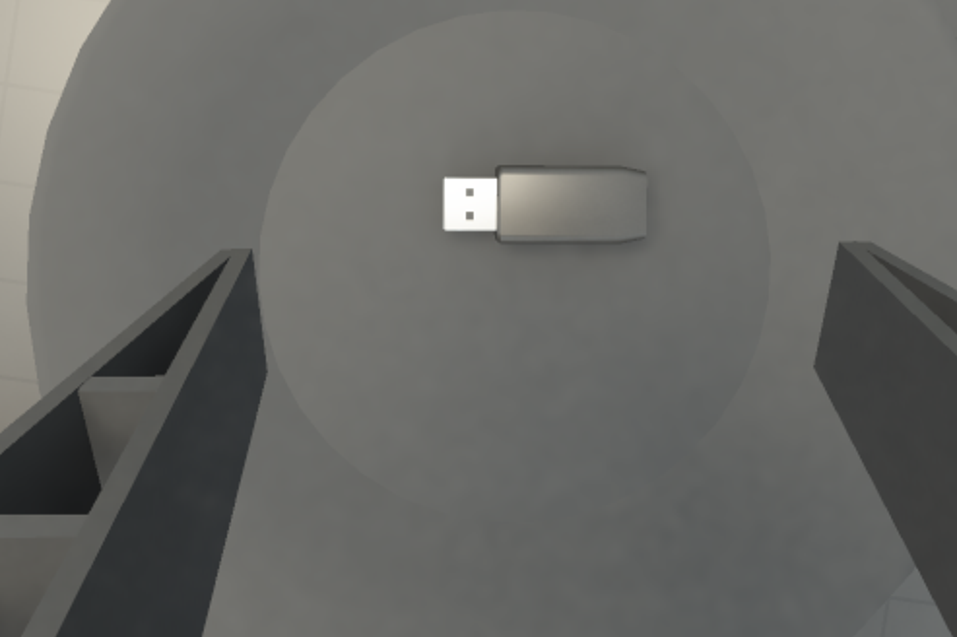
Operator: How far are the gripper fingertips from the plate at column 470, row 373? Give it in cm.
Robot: Roughly 11 cm.
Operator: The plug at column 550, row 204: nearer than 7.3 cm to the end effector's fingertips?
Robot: no
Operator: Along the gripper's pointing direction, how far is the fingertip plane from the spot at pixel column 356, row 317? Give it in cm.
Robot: Approx. 9 cm.
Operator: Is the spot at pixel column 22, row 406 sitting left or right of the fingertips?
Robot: My answer: left.
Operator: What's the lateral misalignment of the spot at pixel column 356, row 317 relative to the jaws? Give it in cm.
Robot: 3 cm to the left or so.
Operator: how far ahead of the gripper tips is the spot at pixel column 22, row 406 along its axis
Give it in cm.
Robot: 8 cm.
